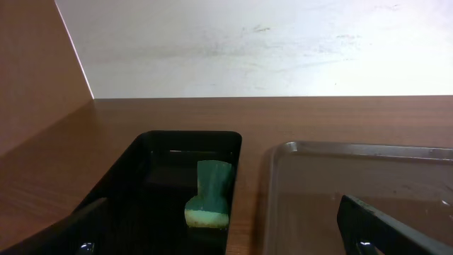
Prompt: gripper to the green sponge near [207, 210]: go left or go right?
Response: Left

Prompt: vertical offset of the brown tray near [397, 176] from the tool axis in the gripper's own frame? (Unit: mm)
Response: Down: 135 mm

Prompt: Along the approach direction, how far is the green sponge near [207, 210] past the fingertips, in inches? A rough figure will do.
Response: 5 in

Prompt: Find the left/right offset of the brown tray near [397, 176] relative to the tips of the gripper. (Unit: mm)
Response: Right: 246 mm

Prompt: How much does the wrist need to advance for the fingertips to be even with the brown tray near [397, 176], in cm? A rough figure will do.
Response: 19 cm

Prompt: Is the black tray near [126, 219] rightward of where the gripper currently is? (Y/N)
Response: N

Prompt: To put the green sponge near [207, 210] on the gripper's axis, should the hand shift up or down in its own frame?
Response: Down

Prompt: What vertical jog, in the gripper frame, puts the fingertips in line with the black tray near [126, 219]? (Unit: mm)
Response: Down: 172 mm

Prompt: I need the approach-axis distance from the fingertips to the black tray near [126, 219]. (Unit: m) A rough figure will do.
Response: 0.15 m

